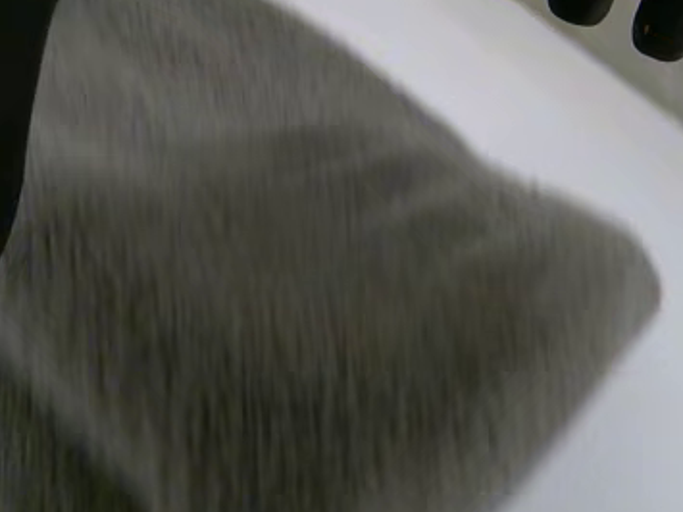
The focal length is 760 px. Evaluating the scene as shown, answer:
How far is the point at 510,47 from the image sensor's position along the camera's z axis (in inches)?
23.28

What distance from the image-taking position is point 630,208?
49.7 cm

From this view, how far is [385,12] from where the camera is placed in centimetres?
55.9

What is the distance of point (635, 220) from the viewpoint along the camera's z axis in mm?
488

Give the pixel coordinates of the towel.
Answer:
(289,355)

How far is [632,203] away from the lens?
1.642 ft

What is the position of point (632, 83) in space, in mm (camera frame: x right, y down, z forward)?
(242, -144, 618)

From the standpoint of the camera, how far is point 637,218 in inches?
19.33

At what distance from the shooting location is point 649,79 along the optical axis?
2.002 ft

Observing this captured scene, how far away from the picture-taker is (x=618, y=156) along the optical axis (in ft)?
1.756

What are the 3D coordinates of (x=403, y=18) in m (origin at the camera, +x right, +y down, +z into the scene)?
(0.046, -0.179, 0.561)
